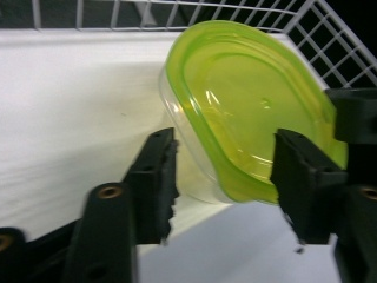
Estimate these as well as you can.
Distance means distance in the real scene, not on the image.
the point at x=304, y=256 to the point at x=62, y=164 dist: 15.3 inches.
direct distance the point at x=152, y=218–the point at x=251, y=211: 14.3 inches.
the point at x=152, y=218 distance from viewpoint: 3.1 inches.
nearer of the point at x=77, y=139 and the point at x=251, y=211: The point at x=77, y=139.
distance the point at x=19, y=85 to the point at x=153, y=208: 14.1 inches.
